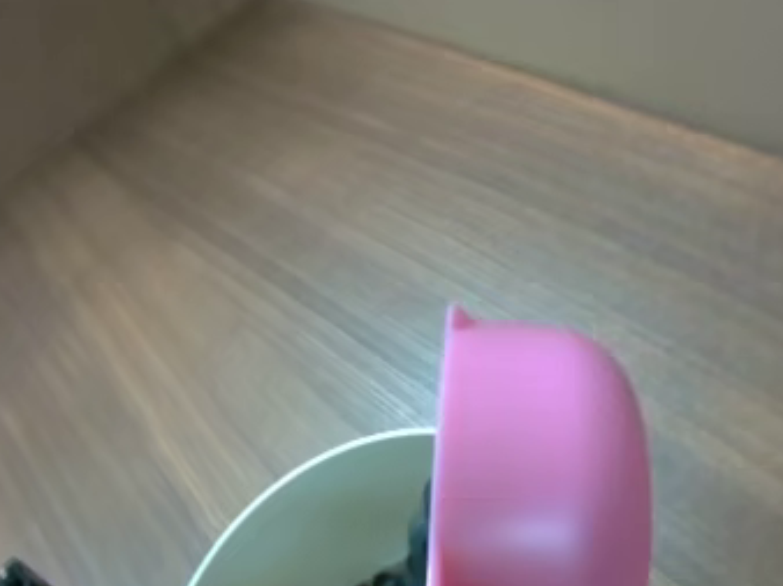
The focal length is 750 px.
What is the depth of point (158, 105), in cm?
77.3
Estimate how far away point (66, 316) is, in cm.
61.2
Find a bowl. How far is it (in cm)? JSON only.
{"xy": [318, 533], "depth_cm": 30.3}
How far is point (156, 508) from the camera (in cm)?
45.2
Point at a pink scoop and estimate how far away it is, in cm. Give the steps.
Location: (540, 508)
Endpoints: (430, 506), (650, 522)
Size in the image = √((650 - 430)² + (522 - 506)²) = 221 px
Actual size ≈ 3.7 cm
Distance from the camera = focal length · actual size / size in the image = 750 · 3.7 / 221 = 12.6 cm
